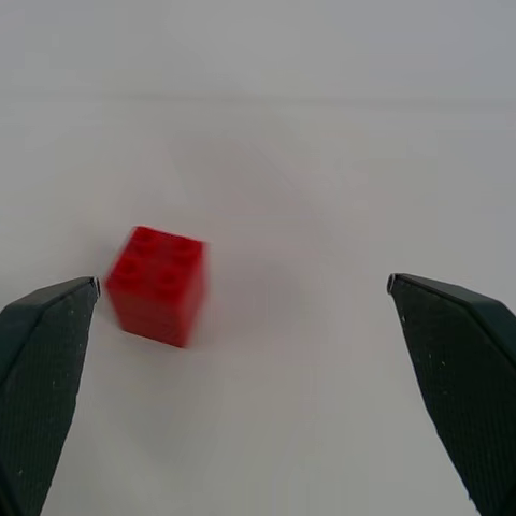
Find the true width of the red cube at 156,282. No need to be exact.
4 cm
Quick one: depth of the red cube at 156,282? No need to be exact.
16 cm
